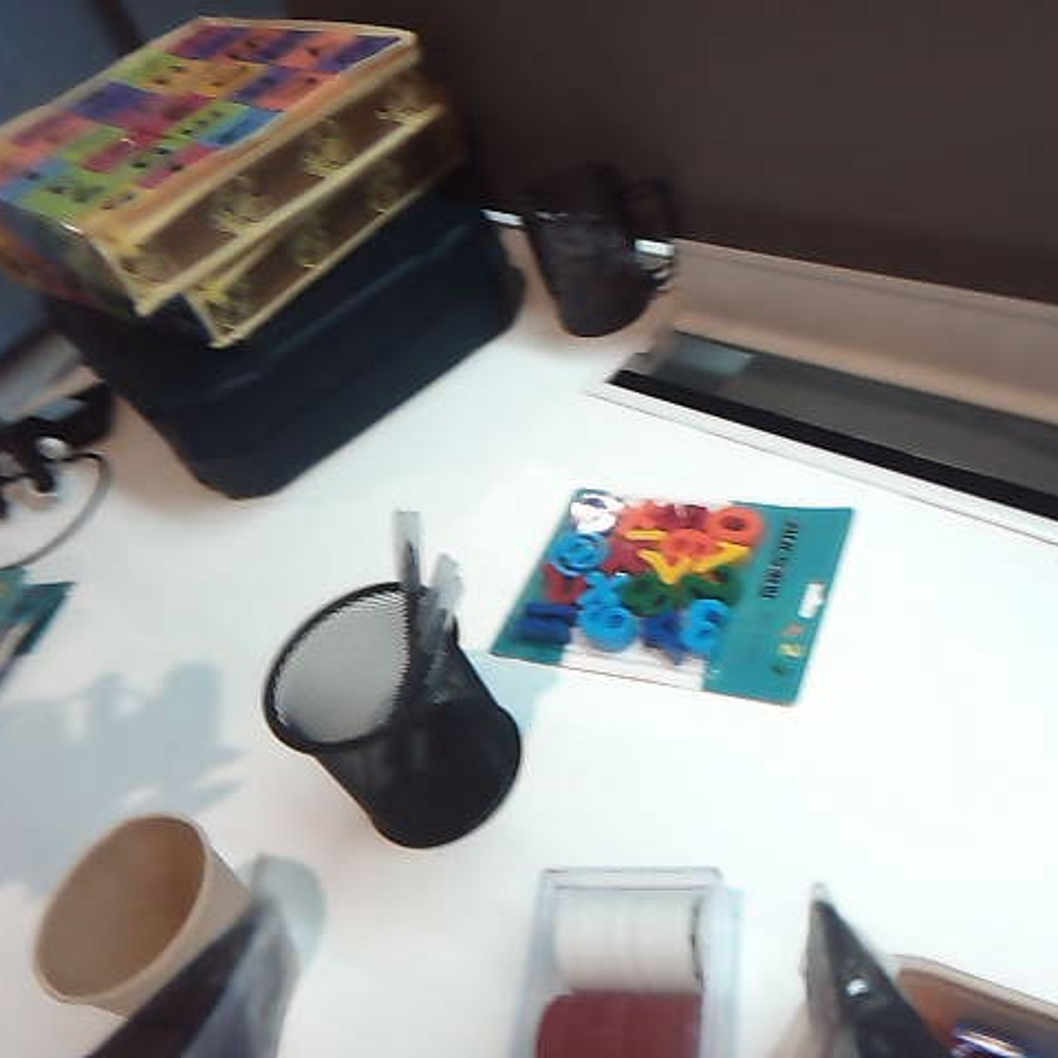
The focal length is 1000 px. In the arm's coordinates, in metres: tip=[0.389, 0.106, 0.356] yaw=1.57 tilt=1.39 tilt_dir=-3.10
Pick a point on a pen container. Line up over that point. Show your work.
Pen container: at (391, 730)
Where the gripper would land: below the image
Gap right in the image ~ -0.153 m
Gap up in the image ~ 0.202 m
Image right, in the arm's axes = (cos(yaw), sin(yaw)) = (cos(1.57), sin(1.57)) = (0.001, 1.000)
Image up, in the arm's axes = (-sin(yaw), cos(yaw)) = (-1.000, 0.001)
Move = gap right * image right + gap up * image up = -0.153 * (0.001, 1.000) + 0.202 * (-1.000, 0.001) = (-0.202, -0.153) m
Goal = tip + move = (0.389, 0.106) + (-0.202, -0.153) = (0.187, -0.047) m
Distance to move = sqrt((-0.202)**2 + (-0.153)**2) = 0.253 m
Already lined up (within 0.02 m)? 0.253 >= 0.02, so no
